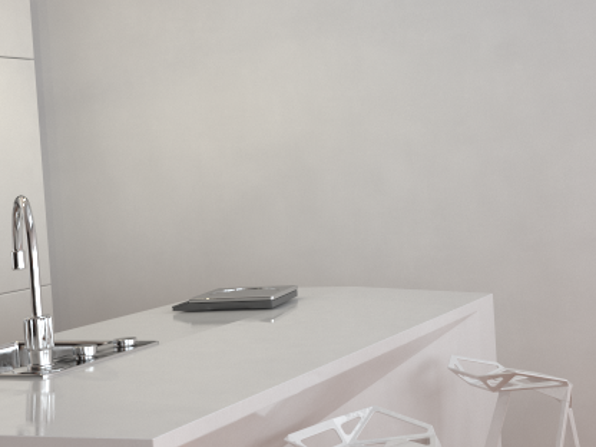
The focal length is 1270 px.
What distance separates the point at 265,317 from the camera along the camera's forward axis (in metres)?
3.65

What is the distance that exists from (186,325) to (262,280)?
1.52 meters

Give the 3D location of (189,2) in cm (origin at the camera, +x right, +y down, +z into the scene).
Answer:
(-43, -89, 510)

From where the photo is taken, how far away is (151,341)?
10.5 feet

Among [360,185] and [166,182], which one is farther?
[166,182]

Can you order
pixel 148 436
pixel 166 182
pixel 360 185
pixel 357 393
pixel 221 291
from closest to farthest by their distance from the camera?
pixel 148 436
pixel 357 393
pixel 221 291
pixel 360 185
pixel 166 182

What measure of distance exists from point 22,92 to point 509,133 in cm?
192

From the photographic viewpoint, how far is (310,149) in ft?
16.2

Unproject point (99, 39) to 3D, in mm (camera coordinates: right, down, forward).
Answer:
(-827, -767, 5291)

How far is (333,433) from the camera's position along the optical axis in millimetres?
3145

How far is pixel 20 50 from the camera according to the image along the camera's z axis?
5.05 m

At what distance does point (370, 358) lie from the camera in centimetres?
316

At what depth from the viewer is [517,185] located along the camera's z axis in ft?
15.1

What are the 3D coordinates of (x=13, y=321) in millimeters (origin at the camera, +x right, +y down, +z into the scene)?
(-1108, 382, 4937)

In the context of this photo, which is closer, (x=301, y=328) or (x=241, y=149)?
(x=301, y=328)

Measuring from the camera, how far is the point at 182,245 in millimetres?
5197

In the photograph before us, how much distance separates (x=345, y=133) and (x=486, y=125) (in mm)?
553

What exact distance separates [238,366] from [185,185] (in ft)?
7.67

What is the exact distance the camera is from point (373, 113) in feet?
15.8

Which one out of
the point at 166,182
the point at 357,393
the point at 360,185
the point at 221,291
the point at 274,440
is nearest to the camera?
the point at 274,440

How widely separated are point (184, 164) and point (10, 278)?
32.7 inches

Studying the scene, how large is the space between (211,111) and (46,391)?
2.60 meters

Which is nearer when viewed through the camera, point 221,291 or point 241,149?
point 221,291
